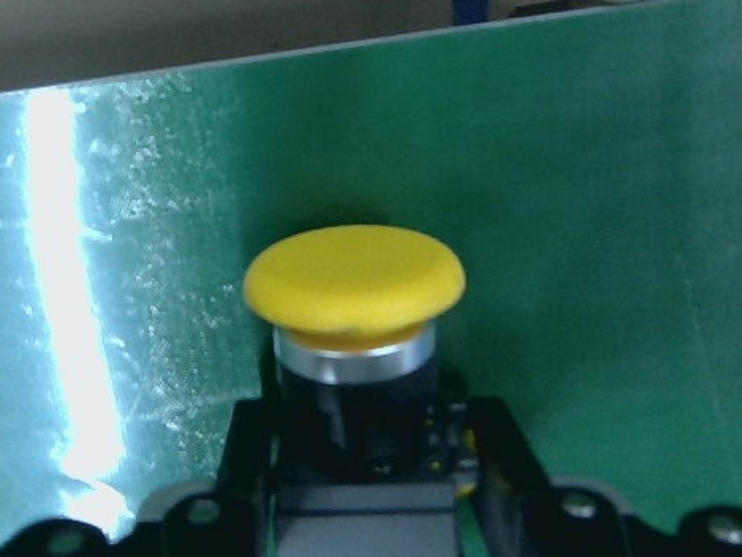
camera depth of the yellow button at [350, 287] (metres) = 0.132
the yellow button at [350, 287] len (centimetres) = 4.1
